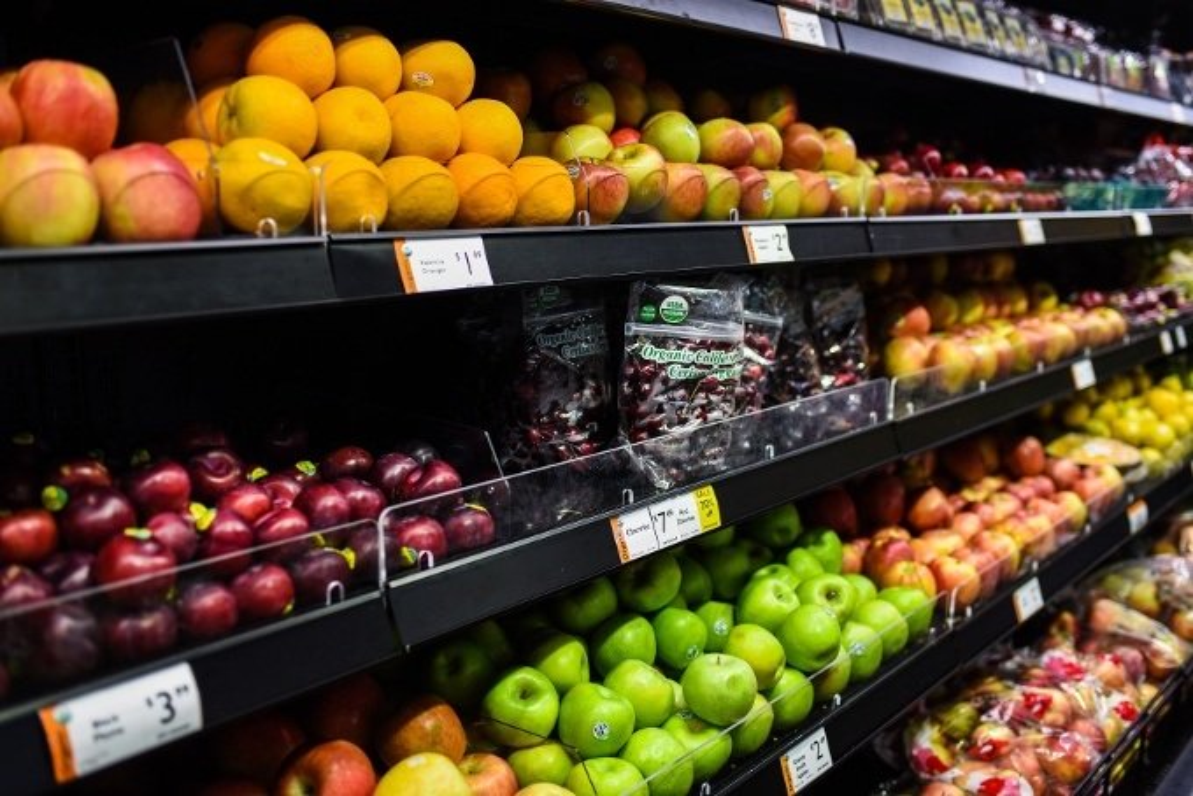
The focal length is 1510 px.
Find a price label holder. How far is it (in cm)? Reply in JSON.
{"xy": [121, 721], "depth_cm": 91.3}
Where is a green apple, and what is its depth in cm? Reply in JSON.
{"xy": [520, 709], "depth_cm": 128.2}
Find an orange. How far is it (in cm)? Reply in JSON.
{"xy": [269, 113], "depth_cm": 111.6}
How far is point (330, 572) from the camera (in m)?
1.05
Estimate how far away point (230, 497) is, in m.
1.07
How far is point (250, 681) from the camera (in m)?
0.98
